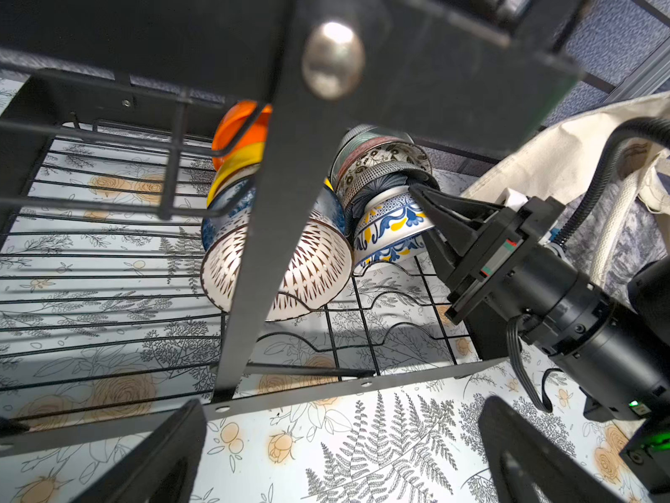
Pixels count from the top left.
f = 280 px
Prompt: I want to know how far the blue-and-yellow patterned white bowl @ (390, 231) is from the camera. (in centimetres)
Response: 23.0 centimetres

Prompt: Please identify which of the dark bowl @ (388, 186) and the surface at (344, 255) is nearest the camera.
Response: the surface at (344, 255)

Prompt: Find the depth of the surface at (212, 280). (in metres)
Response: 0.197 metres

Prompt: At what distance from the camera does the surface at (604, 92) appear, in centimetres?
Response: 49.6 centimetres

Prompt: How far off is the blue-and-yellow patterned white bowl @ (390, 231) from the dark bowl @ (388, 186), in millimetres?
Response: 53 millimetres

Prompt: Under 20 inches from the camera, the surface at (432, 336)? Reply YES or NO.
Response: YES

